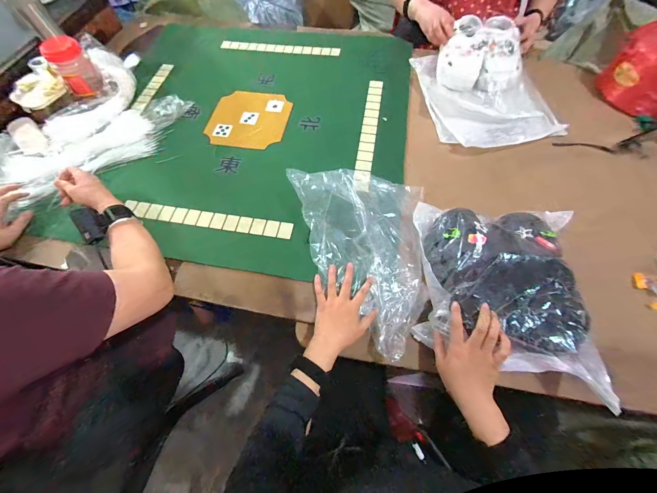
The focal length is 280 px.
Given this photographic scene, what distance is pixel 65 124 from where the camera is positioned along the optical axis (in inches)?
27.74

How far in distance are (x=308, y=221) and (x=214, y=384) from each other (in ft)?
2.668

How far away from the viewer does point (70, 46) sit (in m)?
0.710

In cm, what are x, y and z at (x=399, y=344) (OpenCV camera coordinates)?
(12.3, 17.1, 48.7)

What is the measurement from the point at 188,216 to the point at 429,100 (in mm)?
683

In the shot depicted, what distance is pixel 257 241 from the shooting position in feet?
1.959

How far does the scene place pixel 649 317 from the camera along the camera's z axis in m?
0.513

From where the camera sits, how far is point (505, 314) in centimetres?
44.6

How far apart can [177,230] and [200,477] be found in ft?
2.717

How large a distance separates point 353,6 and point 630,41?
1.403 metres

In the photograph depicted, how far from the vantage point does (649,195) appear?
74.8cm

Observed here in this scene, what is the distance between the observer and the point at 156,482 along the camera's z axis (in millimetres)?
837

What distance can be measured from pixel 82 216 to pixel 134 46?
2.496 feet

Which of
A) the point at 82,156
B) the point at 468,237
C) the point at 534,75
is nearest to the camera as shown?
the point at 468,237

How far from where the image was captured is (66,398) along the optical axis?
1.919 feet

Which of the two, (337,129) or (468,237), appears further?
(337,129)

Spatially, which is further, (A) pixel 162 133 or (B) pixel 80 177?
(A) pixel 162 133

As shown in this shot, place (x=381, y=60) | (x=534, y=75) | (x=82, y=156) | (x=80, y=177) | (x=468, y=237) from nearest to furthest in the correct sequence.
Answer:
(x=468, y=237) → (x=80, y=177) → (x=82, y=156) → (x=381, y=60) → (x=534, y=75)

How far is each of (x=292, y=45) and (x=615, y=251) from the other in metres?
1.216

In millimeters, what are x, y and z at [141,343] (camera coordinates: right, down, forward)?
(-494, 255, 739)

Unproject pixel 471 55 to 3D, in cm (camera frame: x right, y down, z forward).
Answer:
(37.0, -49.6, 72.6)

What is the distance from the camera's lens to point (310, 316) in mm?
526

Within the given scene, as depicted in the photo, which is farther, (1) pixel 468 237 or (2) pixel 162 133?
(2) pixel 162 133
